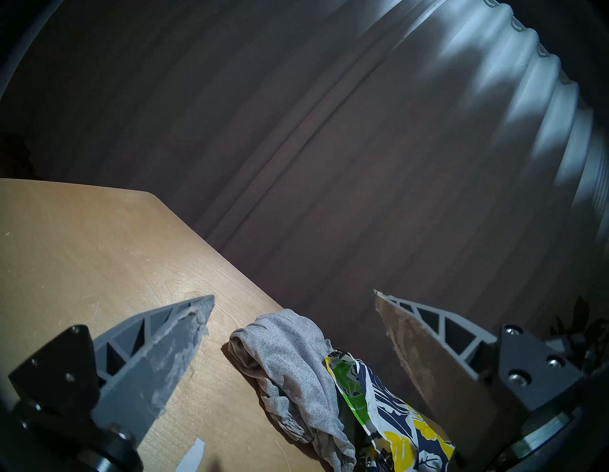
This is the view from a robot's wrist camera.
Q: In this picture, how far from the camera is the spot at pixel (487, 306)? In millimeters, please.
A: 971 millimeters
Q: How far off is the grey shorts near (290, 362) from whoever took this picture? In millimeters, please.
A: 267 millimeters
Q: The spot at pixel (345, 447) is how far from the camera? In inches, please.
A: 8.2 inches
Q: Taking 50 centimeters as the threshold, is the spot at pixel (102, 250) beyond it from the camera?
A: no
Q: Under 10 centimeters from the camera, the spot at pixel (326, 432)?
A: no
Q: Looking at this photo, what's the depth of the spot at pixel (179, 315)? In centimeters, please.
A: 8.7 centimeters
